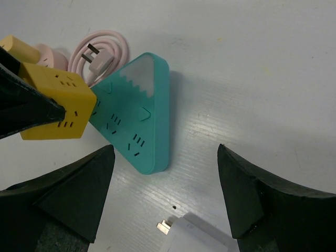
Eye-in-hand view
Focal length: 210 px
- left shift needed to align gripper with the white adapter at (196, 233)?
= No
